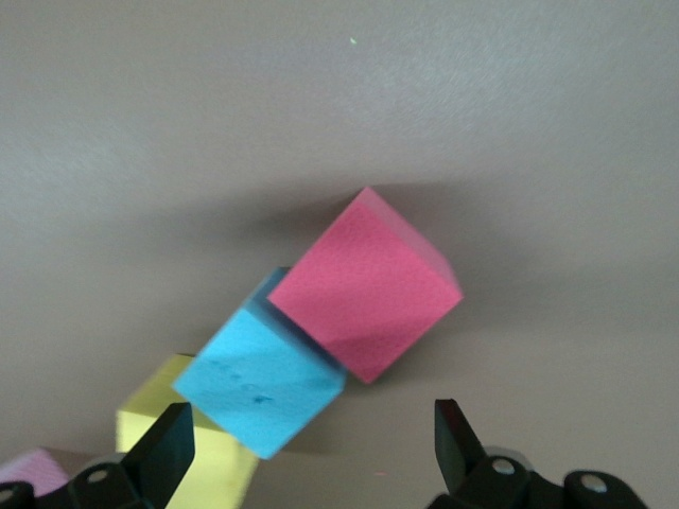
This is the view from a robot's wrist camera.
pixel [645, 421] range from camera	0.237 metres
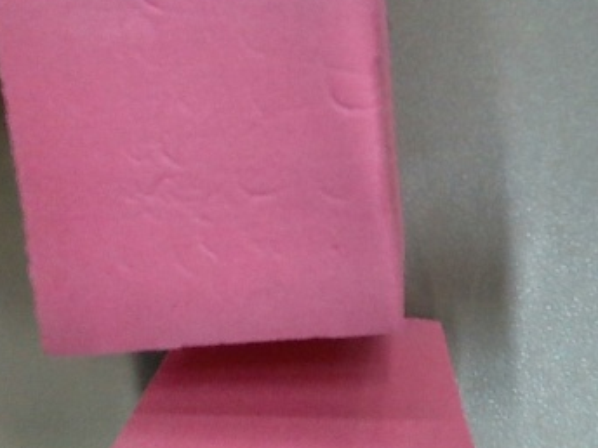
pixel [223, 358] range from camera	0.142 metres
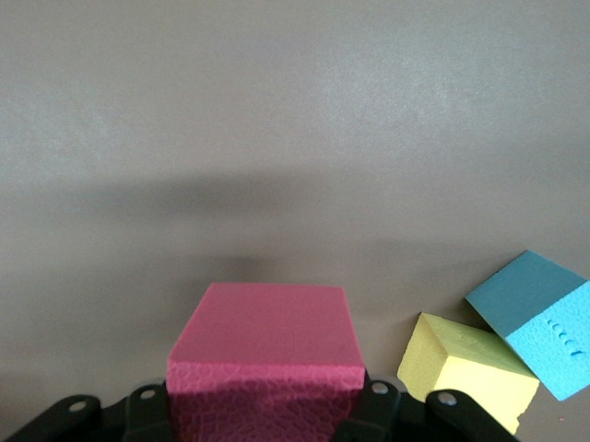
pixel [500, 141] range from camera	0.245 metres
